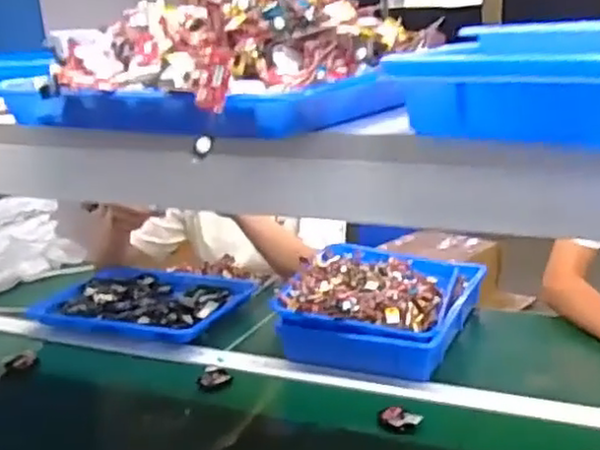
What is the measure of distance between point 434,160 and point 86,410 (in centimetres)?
130.2

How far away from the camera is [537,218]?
1.286 feet

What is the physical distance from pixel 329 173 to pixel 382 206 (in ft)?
0.127

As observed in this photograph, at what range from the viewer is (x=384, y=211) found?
424 millimetres

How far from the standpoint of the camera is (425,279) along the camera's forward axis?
1.145m

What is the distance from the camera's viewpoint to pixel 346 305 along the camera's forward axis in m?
0.957

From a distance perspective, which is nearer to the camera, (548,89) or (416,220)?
(548,89)

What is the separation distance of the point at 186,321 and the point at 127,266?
0.944 ft

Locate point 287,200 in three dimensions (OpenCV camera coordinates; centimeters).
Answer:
(-0.8, -1.5, 43.7)

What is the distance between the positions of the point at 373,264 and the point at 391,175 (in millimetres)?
740

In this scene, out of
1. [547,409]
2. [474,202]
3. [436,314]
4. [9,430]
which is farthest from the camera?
[9,430]

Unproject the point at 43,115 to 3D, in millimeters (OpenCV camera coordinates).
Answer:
(-158, -68, 445)

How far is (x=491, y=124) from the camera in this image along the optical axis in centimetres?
35.4

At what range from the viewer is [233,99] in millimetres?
359

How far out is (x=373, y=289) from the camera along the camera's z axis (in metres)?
1.021

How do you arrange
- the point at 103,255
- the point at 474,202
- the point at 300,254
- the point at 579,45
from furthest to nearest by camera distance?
the point at 103,255
the point at 300,254
the point at 474,202
the point at 579,45

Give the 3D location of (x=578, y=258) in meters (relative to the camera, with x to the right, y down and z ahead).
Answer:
(0.455, 0.054, 1.081)

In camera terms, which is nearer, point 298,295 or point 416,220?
point 416,220

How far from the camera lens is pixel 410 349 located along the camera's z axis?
0.894 meters

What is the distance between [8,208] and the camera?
132.0 centimetres

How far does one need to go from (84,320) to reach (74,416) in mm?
505

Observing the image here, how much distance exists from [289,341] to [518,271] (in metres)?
1.819

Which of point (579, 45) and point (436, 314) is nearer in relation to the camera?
point (579, 45)
